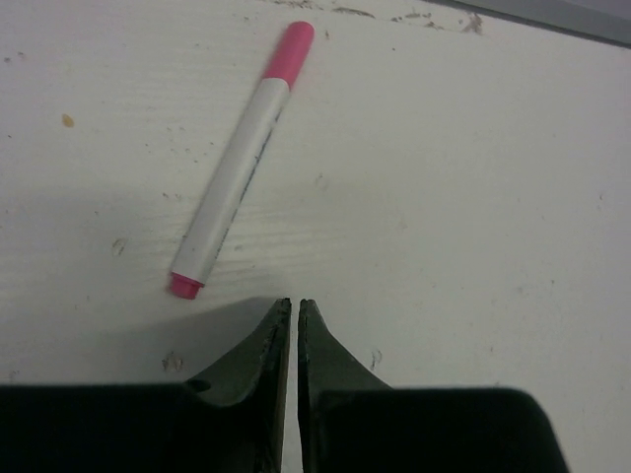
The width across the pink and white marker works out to 13 mm.
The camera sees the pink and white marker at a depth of 140 mm.
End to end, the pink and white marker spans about 123 mm.
